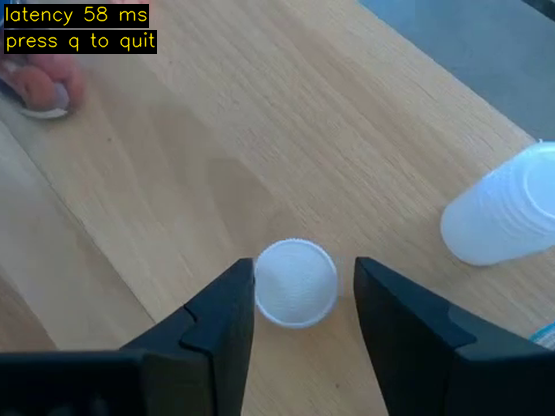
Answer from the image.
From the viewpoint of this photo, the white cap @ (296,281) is 11.1 centimetres away.
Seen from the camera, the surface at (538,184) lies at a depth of 11.9 centimetres.
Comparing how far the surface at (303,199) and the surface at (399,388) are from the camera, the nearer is the surface at (399,388).
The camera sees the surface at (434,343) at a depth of 6.4 centimetres.
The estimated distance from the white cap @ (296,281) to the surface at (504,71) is 156.4 centimetres.
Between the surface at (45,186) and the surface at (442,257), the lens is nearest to the surface at (442,257).
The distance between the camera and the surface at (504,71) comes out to 134.6 centimetres.
